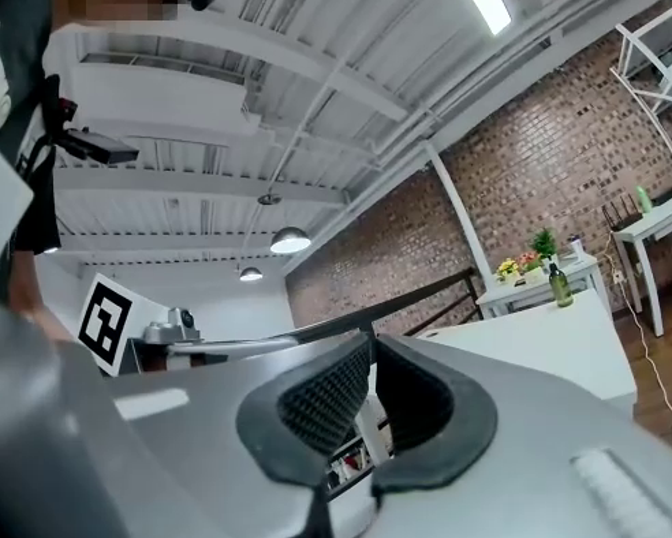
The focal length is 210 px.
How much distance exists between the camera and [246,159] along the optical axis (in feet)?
6.896

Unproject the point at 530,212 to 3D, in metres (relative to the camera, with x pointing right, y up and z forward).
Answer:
(1.604, 0.430, 1.206)

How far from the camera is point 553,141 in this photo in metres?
0.884

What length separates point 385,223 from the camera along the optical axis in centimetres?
260.2

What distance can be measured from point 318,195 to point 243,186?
1.068 meters

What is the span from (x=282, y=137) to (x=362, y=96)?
862mm

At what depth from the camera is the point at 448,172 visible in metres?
1.774

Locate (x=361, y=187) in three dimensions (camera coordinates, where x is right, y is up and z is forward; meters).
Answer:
(0.361, 1.232, 2.953)

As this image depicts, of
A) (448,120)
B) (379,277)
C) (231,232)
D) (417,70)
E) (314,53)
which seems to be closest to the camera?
(314,53)

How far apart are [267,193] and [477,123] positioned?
2.358 metres

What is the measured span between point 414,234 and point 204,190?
244.0 centimetres

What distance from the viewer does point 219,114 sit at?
1166mm

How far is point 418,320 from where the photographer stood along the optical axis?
233.6 cm

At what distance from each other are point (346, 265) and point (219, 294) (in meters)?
3.339

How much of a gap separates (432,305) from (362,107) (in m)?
2.260

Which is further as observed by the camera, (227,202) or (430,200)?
(227,202)

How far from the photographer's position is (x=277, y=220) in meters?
3.787

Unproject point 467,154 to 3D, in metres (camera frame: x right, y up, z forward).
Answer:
(1.272, 1.109, 1.561)

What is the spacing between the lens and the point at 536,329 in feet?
1.353

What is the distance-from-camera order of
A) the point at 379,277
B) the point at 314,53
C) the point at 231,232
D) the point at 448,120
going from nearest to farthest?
the point at 314,53 → the point at 448,120 → the point at 379,277 → the point at 231,232

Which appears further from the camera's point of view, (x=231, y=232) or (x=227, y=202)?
(x=231, y=232)

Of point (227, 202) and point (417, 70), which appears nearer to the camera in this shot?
point (417, 70)

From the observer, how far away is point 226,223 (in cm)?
339.1
